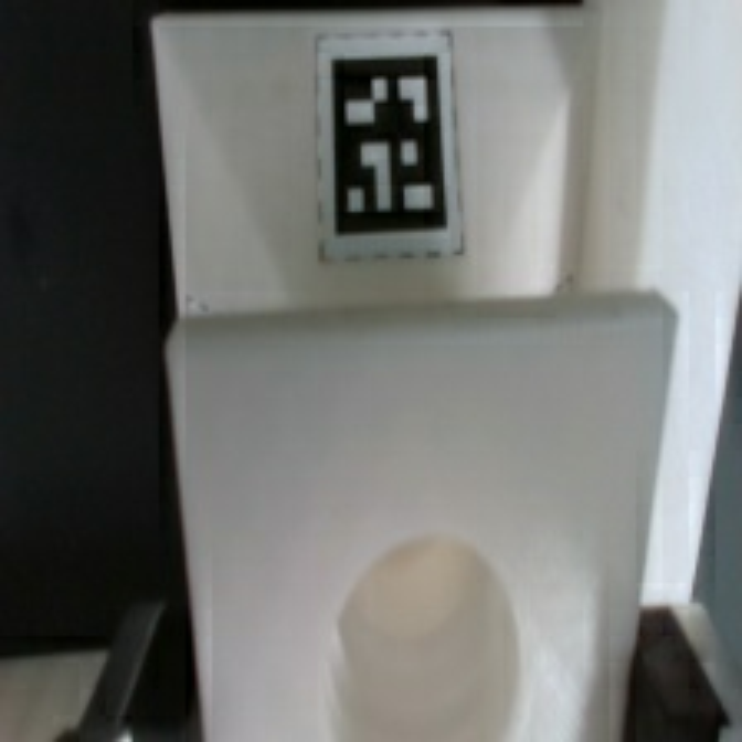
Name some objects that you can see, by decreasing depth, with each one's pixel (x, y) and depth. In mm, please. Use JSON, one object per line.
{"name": "white panel", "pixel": [664, 197], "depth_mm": 90}
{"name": "white panel", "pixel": [233, 91], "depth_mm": 79}

